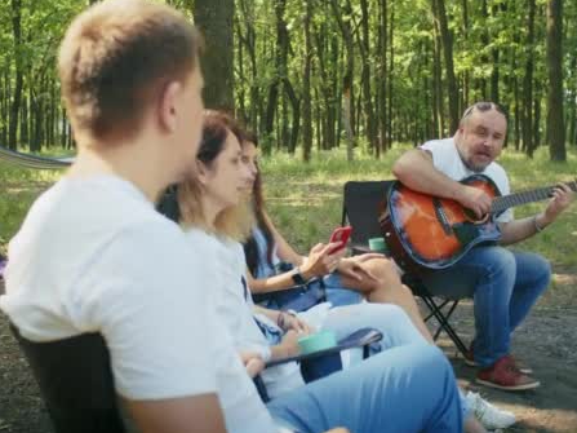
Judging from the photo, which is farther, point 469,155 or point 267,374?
point 469,155

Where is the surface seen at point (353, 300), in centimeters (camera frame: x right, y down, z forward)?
(31, 40, 395)

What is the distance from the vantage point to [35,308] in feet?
4.45

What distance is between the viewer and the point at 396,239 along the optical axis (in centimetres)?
447

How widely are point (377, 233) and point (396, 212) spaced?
247mm

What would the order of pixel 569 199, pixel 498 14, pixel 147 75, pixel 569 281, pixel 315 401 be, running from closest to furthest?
pixel 147 75 → pixel 315 401 → pixel 569 199 → pixel 569 281 → pixel 498 14

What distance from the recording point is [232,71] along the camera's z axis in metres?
5.96

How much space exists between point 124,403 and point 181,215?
142 centimetres

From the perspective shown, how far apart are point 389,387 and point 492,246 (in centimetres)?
241

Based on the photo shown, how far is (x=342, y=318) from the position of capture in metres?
3.20

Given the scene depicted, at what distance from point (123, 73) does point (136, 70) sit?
2 cm

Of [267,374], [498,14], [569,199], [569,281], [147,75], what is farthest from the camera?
[498,14]

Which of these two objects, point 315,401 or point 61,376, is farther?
point 315,401

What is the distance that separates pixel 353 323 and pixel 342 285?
0.78 m

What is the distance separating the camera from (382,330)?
3089mm

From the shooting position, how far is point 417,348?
7.33 feet

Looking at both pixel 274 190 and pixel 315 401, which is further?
pixel 274 190

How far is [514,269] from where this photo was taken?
4302 mm

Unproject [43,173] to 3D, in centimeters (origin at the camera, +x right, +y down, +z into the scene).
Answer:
(-496, -86, 1659)

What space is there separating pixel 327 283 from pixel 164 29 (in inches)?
108

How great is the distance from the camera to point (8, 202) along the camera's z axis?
11145 mm

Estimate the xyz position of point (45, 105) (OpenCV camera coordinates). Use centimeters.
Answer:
(-1170, -535, 3952)

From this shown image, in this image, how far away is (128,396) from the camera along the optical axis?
4.20 ft
